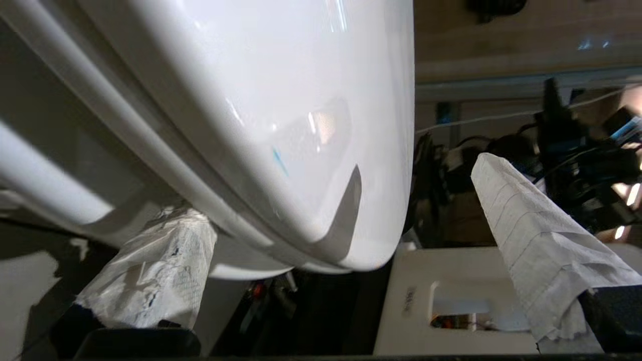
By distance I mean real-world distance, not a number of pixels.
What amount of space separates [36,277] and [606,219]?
83.5cm

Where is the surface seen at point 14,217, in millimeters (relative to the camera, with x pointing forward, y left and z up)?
(408, 389, -40)

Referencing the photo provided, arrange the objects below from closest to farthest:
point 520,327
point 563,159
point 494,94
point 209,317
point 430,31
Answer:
point 520,327 → point 209,317 → point 563,159 → point 494,94 → point 430,31

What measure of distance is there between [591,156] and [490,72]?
0.604m

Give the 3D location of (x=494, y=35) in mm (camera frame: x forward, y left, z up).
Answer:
(1259, -666, 584)

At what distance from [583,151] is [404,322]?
0.381 m

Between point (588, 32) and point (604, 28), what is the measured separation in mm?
46

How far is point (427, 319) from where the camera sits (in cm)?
34.8

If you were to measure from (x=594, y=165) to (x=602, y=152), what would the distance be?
2.1 centimetres

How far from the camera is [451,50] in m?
1.330

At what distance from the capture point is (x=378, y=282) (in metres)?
0.415

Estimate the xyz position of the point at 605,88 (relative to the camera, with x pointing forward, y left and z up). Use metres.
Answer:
(0.901, -0.786, 0.270)

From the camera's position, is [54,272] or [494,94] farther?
[494,94]

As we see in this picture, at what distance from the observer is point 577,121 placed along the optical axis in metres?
0.471

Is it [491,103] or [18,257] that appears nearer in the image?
[18,257]

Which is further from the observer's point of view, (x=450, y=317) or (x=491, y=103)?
(x=491, y=103)

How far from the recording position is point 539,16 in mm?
1183

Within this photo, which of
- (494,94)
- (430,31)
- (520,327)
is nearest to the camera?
(520,327)

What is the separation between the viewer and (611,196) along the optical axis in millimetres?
494

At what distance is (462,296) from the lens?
14.29 inches

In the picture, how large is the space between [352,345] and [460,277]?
14.4cm

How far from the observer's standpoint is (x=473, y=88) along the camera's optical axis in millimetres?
1027

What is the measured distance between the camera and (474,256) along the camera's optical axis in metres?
0.374
